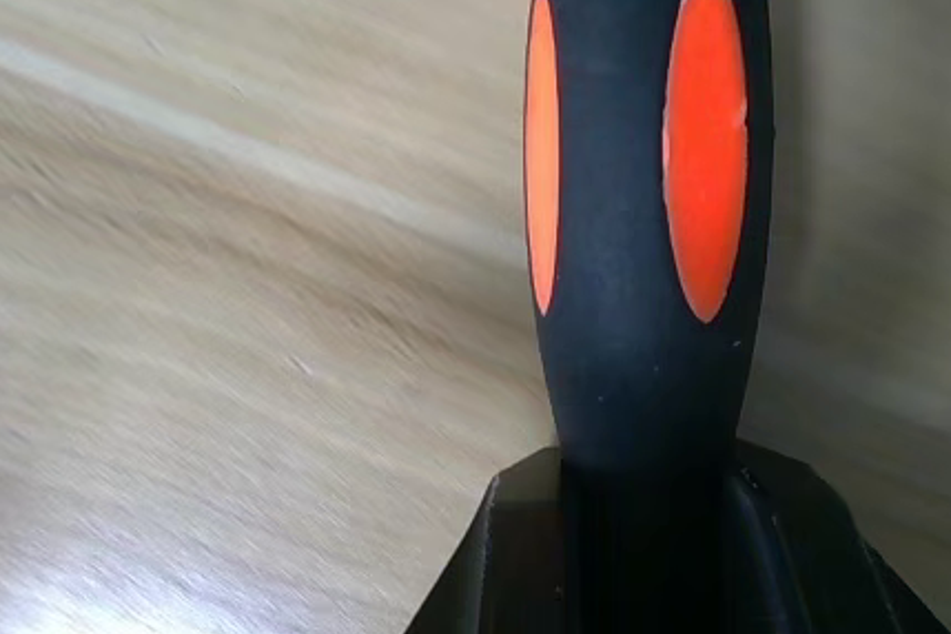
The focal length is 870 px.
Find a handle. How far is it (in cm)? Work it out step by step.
Location: (648, 111)
Endpoints: (526, 165), (770, 165)
Size in the image = 770 - 526 = 244 px
Actual size ≈ 2.4 cm
Depth = focal length × actual size / size in the image = 870 × 2.4 / 244 = 8.6 cm
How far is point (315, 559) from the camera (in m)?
0.11
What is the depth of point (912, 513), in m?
0.11
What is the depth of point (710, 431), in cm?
8.4
